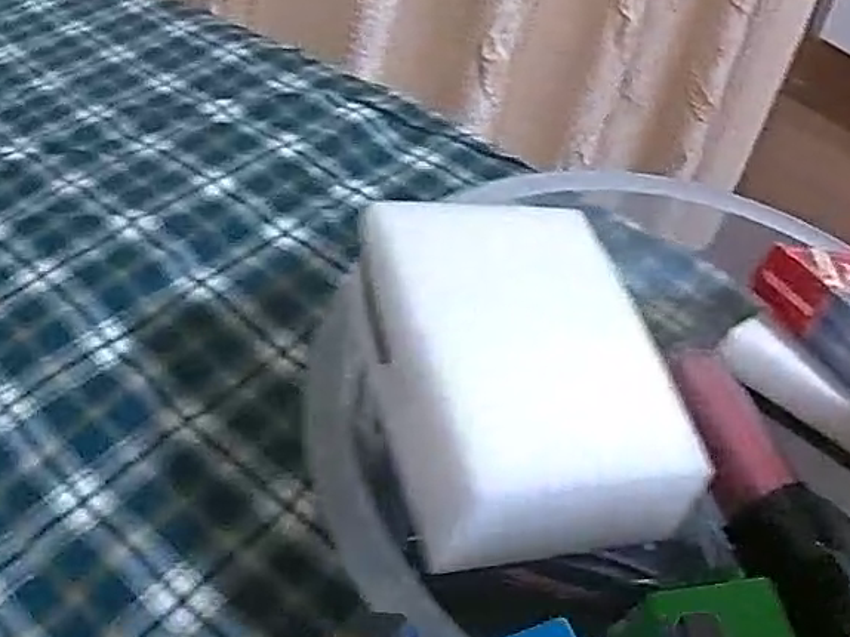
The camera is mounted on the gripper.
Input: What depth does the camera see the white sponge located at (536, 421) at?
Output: I'd estimate 18.2 cm.
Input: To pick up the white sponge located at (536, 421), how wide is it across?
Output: Best guess: 6.4 cm.
